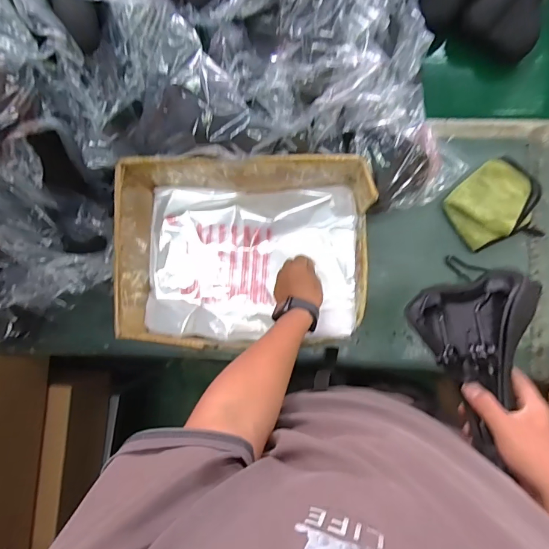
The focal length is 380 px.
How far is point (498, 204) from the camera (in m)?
0.765
